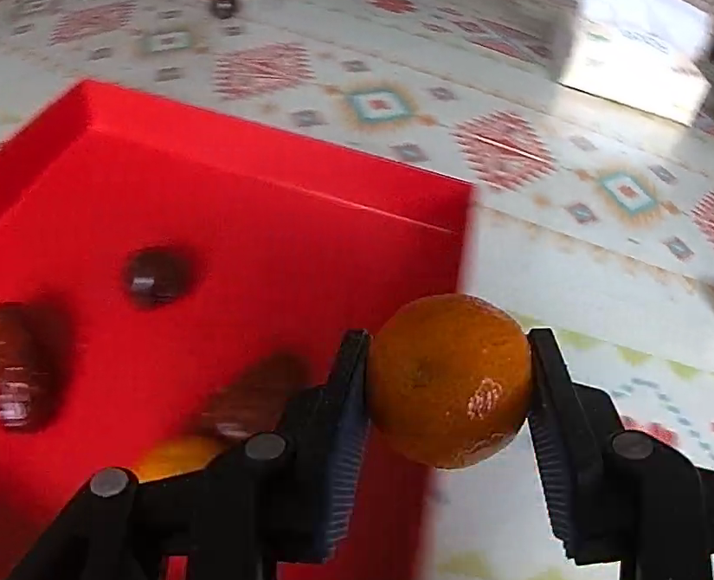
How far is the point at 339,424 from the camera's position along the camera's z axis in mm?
87

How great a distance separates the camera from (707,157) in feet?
1.281

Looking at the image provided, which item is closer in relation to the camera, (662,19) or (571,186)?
(571,186)

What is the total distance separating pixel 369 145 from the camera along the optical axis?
1.050 feet

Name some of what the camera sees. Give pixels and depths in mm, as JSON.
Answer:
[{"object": "orange", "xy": [452, 380], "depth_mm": 98}]

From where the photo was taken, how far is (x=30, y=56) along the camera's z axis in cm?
34.0

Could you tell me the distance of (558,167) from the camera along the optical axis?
1.103 ft

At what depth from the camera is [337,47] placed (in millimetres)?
406

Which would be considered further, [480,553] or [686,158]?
[686,158]

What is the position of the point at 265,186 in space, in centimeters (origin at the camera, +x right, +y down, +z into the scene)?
(-4.9, -5.3, 27.6)

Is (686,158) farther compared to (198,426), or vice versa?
(686,158)

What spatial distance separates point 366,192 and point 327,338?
0.085 meters

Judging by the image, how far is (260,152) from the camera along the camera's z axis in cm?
26.7

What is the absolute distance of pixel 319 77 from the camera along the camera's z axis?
0.367 meters

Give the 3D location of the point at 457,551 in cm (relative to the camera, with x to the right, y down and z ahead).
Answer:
(3.2, 9.5, 17.3)

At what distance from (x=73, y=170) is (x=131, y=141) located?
4.0cm

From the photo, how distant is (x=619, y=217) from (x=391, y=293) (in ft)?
0.564
